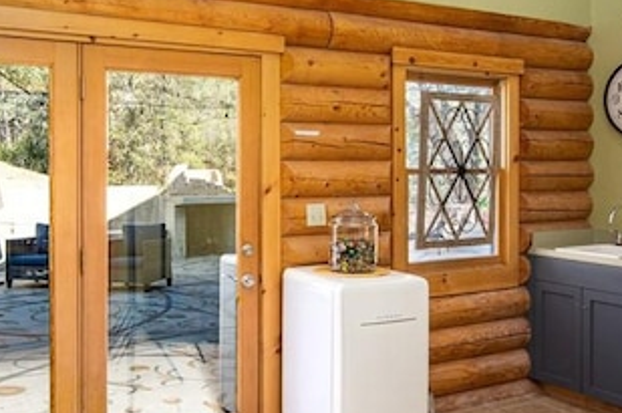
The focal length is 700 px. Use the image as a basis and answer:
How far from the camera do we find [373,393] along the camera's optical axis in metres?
3.50

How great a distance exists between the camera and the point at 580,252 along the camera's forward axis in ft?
15.5

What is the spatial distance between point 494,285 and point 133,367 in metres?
2.53

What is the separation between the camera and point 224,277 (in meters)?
3.89

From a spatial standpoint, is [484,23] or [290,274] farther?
[484,23]

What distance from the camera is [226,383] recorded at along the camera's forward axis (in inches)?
153

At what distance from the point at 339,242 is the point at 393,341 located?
74cm

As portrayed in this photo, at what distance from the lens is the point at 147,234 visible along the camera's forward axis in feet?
11.9

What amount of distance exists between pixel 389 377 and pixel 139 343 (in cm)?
130

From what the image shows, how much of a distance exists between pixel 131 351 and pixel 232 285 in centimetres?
66

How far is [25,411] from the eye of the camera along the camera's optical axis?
334 centimetres

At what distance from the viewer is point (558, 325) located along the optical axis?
190 inches

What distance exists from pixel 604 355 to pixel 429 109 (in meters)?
1.91

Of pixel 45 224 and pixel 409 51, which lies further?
pixel 409 51

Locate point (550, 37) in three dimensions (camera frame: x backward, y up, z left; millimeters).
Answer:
(-5108, 1198, -1694)

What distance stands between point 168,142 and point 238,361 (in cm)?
127

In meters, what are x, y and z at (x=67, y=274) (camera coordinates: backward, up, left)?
(-3.37, -0.33, 1.19)

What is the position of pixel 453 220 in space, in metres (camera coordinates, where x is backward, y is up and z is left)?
(-4.84, -0.10, -0.97)

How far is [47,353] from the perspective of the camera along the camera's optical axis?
11.1ft

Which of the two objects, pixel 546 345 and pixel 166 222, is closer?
pixel 166 222

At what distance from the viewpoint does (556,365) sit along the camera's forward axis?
4.83 metres
